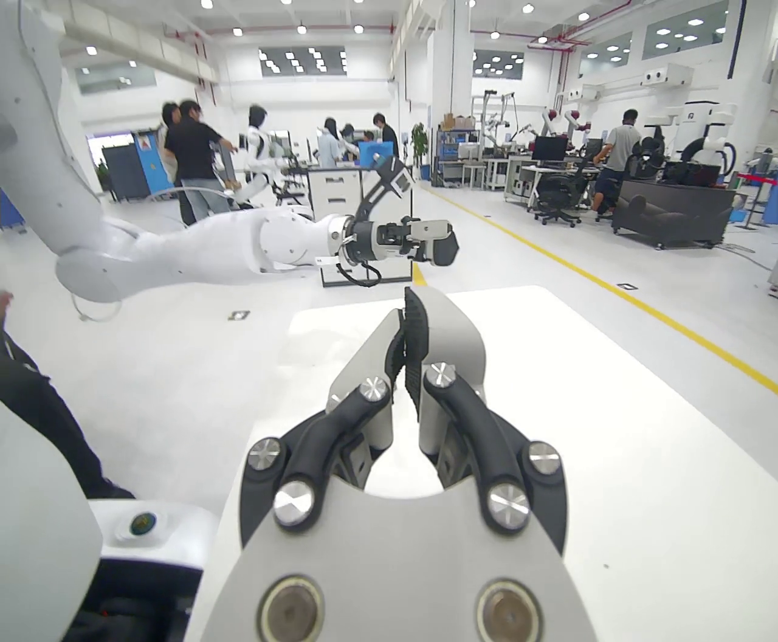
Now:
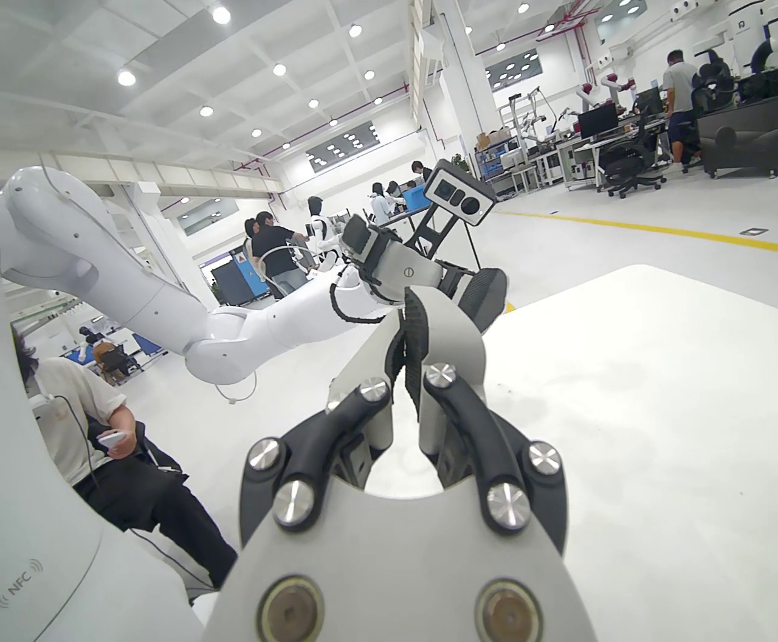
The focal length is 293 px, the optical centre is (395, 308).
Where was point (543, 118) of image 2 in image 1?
[507, 124]
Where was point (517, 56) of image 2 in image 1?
[505, 53]
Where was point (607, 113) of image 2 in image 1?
[559, 145]
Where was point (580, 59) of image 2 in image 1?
[556, 83]
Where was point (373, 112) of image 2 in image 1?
[349, 38]
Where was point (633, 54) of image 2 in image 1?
[599, 99]
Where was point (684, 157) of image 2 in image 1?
[600, 208]
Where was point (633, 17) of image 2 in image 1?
[613, 66]
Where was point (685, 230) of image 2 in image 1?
[576, 268]
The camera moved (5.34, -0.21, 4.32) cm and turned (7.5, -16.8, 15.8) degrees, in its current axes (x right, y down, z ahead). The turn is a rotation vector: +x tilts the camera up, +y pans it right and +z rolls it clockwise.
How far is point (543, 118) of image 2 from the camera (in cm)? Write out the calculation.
Match in image 1: (507, 124)
Lens distortion: small
Without the rotation = (507, 124) rotated by (-7.5, 16.8, -15.8) degrees = (548, 117)
Disparity in x = 548 - 543 = 5 px, too small to triangulate
Estimated depth ~ 582.7 cm
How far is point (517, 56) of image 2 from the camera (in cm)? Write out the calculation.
Match in image 1: (505, 53)
Lens distortion: too large to triangulate
Estimated depth ~ 610.6 cm
